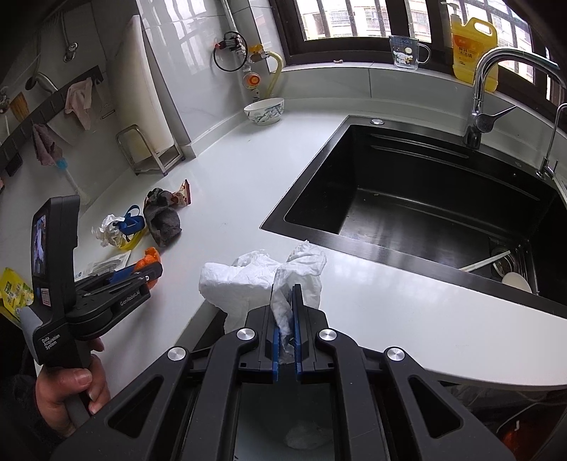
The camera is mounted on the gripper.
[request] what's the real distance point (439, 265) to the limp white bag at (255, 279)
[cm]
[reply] 20.0
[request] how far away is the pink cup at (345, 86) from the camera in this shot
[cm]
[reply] pink cup not found
